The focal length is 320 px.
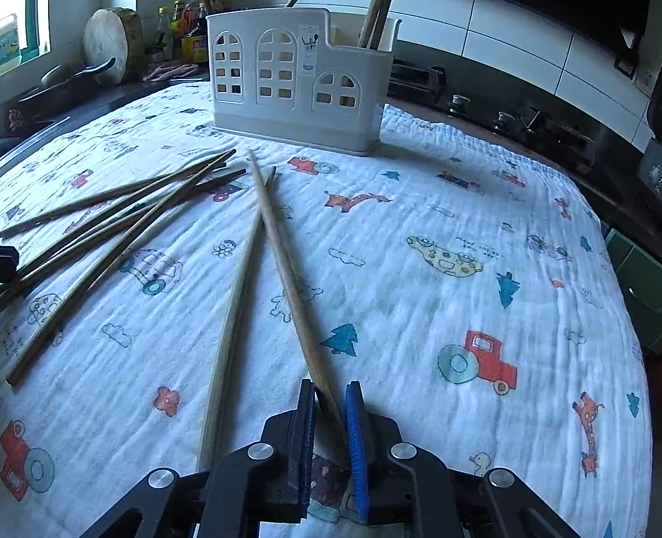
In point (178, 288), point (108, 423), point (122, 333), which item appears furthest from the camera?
point (178, 288)

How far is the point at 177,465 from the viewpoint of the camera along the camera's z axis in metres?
0.095

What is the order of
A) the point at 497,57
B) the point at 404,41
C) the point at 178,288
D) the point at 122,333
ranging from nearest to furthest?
1. the point at 122,333
2. the point at 178,288
3. the point at 497,57
4. the point at 404,41

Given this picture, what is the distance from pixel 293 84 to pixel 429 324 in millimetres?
249

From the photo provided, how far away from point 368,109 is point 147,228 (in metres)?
0.212

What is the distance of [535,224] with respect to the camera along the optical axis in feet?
0.851

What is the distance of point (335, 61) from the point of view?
0.804ft

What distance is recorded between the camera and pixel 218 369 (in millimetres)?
125

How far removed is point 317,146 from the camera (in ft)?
0.995

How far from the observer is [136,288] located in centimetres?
15.5

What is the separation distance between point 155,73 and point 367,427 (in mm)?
1012

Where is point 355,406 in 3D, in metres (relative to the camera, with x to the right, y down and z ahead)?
(0.008, 0.045, 0.099)

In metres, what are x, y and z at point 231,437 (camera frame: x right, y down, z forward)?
(-0.038, 0.063, 0.107)

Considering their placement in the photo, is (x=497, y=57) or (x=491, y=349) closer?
(x=491, y=349)

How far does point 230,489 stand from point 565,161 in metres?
0.810

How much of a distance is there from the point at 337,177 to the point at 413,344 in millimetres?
161

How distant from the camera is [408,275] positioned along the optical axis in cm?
18.1

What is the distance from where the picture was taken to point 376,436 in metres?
0.084

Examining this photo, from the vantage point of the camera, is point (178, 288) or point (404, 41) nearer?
point (178, 288)

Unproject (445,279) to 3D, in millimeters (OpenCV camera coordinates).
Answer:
(68, 5, 183)

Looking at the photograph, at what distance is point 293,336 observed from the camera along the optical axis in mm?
144

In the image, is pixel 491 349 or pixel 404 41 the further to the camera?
pixel 404 41

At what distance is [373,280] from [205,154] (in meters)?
0.210
